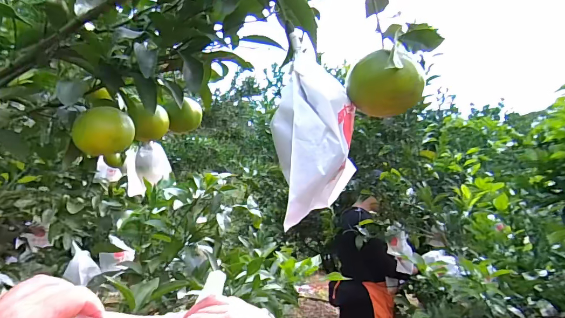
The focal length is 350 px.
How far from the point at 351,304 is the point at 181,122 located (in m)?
1.512

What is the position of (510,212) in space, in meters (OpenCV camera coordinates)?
(0.989, 0.230, 1.537)

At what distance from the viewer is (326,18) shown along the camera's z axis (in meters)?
0.650

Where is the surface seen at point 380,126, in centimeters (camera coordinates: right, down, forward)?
(41.3, -13.7, 149.2)

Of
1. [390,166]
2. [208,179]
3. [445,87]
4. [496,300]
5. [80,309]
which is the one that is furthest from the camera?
[445,87]

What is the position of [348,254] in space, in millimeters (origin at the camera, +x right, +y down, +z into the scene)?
(328, 477, 1778)

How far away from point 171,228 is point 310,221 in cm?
136.1

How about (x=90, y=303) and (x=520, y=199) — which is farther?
(x=520, y=199)

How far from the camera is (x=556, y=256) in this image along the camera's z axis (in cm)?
133.2

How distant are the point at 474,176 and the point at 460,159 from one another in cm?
11.2

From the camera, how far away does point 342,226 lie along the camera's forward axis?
199.4cm

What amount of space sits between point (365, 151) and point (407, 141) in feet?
0.531

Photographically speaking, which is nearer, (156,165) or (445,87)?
(156,165)

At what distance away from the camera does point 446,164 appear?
1.762 metres

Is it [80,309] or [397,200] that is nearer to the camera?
[80,309]

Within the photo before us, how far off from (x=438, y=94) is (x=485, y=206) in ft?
3.042

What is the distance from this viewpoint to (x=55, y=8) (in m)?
0.347

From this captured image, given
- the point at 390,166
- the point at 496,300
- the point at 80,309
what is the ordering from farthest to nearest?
1. the point at 390,166
2. the point at 496,300
3. the point at 80,309

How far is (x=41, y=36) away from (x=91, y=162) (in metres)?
1.116

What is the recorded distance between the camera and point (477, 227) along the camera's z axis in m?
1.457

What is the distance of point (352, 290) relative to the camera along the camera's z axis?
1.779 m

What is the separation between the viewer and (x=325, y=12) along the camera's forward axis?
64.7 centimetres

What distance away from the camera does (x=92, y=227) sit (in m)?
0.846
